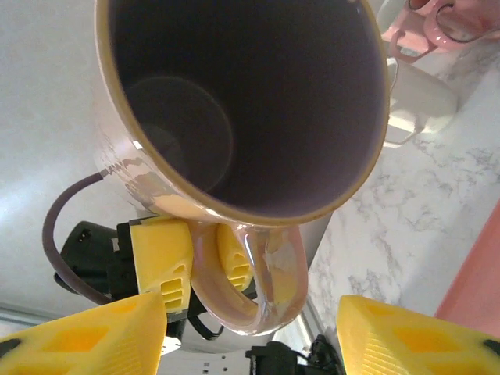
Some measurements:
[request] Seen from the wrist camera, if a straight sideways move brings the gripper against the mug at pixel [424, 105], which side of the mug at pixel [424, 105], left or right, stays untouched?
[reply] right
[request] After turning this image 90 degrees to the right, is the mug at pixel [424, 105] in the top or bottom half?
[reply] bottom
